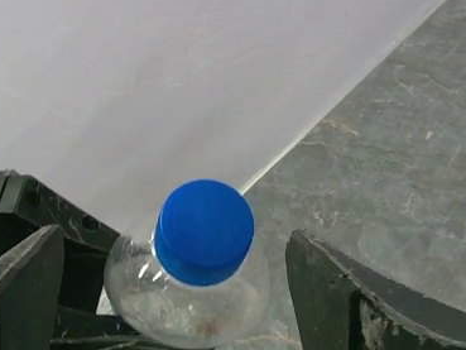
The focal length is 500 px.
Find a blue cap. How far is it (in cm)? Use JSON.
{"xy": [203, 231], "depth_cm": 15.1}
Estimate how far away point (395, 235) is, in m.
0.492
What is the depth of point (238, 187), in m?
0.784
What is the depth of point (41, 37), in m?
0.609
